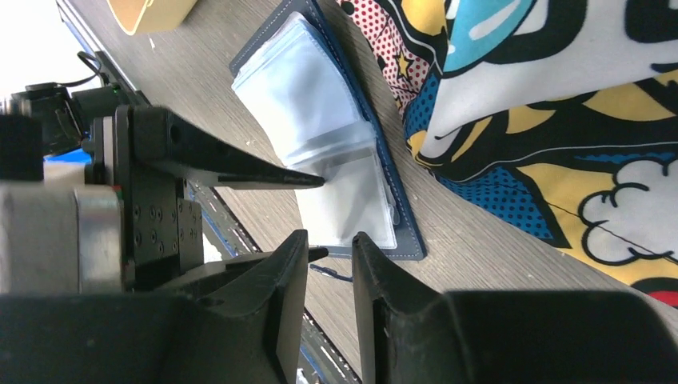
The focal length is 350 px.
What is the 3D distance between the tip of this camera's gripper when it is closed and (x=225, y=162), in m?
0.06

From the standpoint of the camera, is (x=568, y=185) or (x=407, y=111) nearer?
(x=568, y=185)

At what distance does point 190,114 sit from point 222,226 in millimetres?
139

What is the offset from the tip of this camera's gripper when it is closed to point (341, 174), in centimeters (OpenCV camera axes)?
(0.7, -3.1, 6.4)

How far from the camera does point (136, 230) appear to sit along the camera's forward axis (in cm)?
12.7

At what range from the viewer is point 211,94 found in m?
0.32

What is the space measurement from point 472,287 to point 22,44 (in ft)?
2.81

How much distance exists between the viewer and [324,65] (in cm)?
18.0

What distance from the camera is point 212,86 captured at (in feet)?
1.02

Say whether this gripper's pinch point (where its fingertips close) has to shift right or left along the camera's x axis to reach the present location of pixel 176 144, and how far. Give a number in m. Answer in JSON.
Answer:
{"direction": "left", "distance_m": 0.061}

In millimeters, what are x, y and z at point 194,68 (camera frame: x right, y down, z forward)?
(-133, -121, 325)

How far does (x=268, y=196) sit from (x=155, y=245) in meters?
0.17

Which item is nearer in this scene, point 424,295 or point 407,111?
point 424,295

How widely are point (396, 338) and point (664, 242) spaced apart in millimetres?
118

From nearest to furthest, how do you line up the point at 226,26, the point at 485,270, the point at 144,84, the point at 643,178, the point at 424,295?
the point at 424,295 < the point at 643,178 < the point at 485,270 < the point at 226,26 < the point at 144,84

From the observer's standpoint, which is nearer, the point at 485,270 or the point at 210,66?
the point at 485,270

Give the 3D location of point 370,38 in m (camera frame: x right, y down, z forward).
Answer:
(0.017, -0.075, 0.165)

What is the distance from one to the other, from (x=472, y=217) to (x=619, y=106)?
7.5cm

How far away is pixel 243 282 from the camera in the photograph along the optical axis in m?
0.09

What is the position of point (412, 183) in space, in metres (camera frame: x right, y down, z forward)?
(0.041, -0.007, 0.185)

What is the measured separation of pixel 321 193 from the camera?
0.24m

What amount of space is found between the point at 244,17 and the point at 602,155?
225 millimetres

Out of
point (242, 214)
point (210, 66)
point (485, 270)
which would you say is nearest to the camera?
point (485, 270)

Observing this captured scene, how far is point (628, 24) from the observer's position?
79mm

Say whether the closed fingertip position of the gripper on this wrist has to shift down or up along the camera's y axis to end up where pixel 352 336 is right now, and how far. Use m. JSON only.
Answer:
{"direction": "down", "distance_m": 0.101}

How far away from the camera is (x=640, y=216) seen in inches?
4.49

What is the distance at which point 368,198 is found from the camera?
20.5 centimetres
